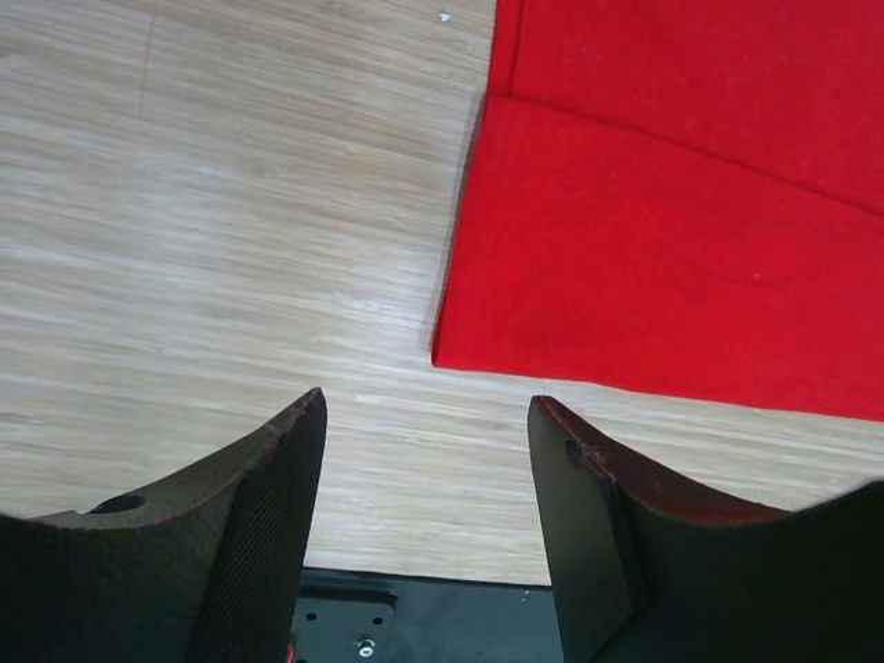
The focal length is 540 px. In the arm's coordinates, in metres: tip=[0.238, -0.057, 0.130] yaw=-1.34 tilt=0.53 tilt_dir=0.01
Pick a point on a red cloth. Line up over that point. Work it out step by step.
Red cloth: pixel (670, 227)
Spot straight below the gripper: (400, 283)
Error right in the image ≈ 0.132 m
Error up in the image ≈ 0.025 m
Image right, in the arm's axes = (cos(yaw), sin(yaw)) = (cos(-1.34), sin(-1.34)) = (0.229, -0.973)
Image up, in the arm's axes = (-sin(yaw), cos(yaw)) = (0.973, 0.229)
Move = error right × image right + error up × image up = 0.132 × (0.229, -0.973) + 0.025 × (0.973, 0.229) = (0.055, -0.123) m
Target = tip + move = (0.238, -0.057) + (0.055, -0.123) = (0.293, -0.180) m
Length of the move = √(0.055² + (-0.123)²) = 0.135 m
Lined up before the move (within 0.02 m)? 0.135 ≥ 0.02, so no
